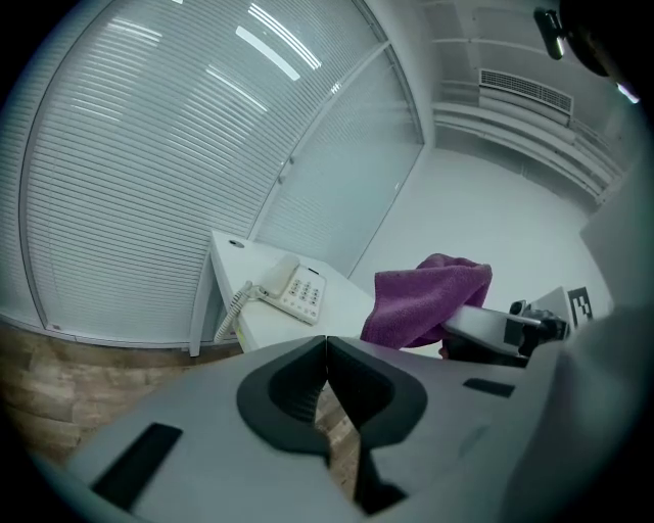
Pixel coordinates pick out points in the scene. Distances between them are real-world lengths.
If I drew a straight line from the spot at pixel column 402, row 164 to the spot at pixel column 287, row 154, how long would it be? No need to be exact. Reply in plain English. My estimate is 46 in.
How much greater is the camera distance to the spot at pixel column 244, row 297 than to the cloth at column 424, row 299? No need to be exact. Reply in plain English. The gap is 7 in.
I'd like to know how much farther the spot at pixel column 402, row 164 is than the spot at pixel column 199, row 291 from where the camera is. No need to be exact. Reply in plain English. My estimate is 27 in.
